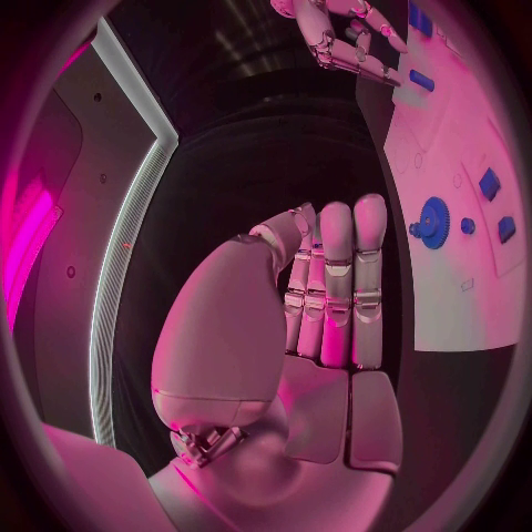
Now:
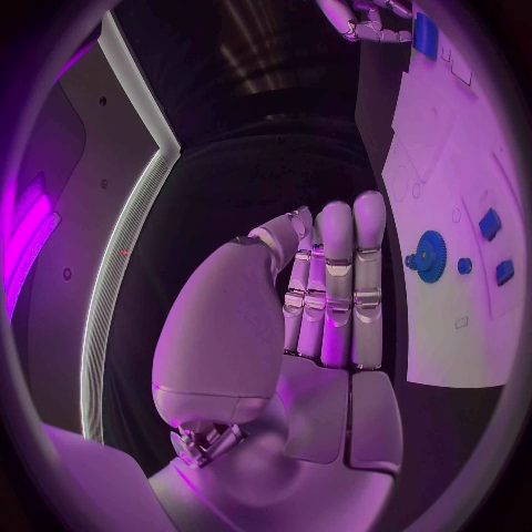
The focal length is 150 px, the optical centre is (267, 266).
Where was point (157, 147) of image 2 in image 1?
[155, 138]
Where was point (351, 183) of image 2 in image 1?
[353, 161]
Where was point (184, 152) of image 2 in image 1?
[182, 140]
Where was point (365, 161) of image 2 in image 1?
[366, 139]
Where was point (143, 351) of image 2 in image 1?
[150, 340]
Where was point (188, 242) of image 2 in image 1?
[191, 227]
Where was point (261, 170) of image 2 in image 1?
[261, 151]
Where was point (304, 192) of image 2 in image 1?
[306, 171]
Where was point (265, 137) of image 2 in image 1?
[264, 120]
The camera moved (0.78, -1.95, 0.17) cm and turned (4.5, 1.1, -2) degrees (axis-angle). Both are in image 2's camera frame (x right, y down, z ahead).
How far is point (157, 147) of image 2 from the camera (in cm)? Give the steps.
In image 1: (155, 138)
Lens distortion: too large to triangulate
Depth ≈ 115.4 cm
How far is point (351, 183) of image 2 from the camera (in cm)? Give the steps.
In image 1: (353, 161)
Lens distortion: too large to triangulate
Depth ≈ 61.4 cm
